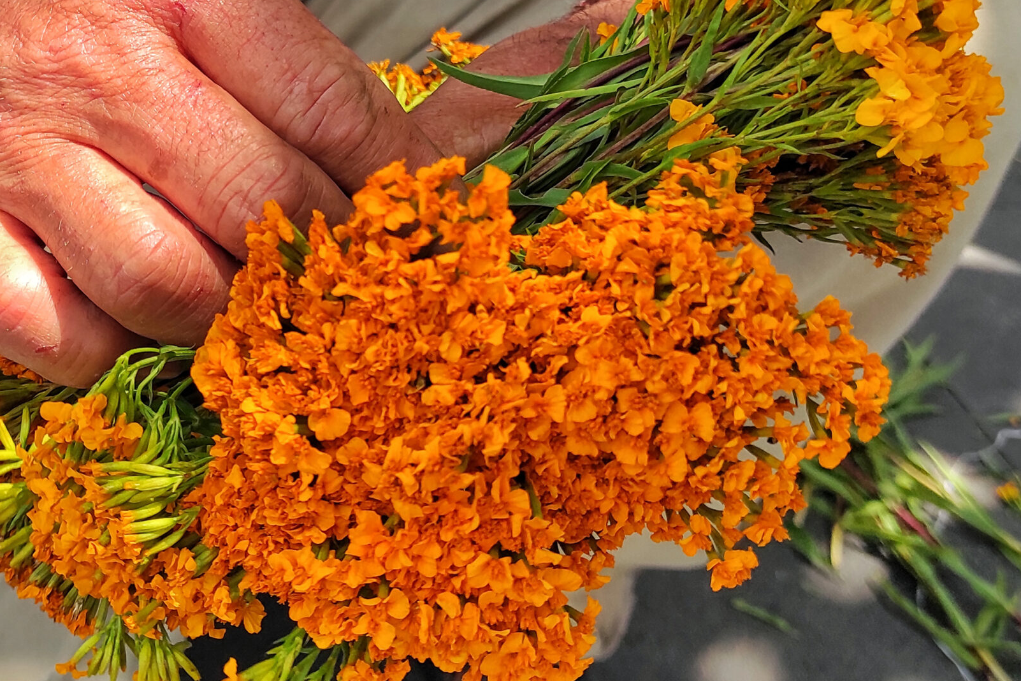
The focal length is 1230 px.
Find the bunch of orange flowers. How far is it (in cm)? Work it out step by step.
Location: (506, 338)
Endpoints: (65, 664), (970, 3)
Size in pixels = √((970 - 65)² + (664 - 3)²) = 1121 px
Actual size ≈ 20.3 cm
Depth = focal length × actual size / size in pixels = 1230 × 20.3 / 1121 = 22.3 cm
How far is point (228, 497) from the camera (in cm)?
22.4
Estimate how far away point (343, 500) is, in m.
0.22
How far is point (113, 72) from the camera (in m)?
0.25
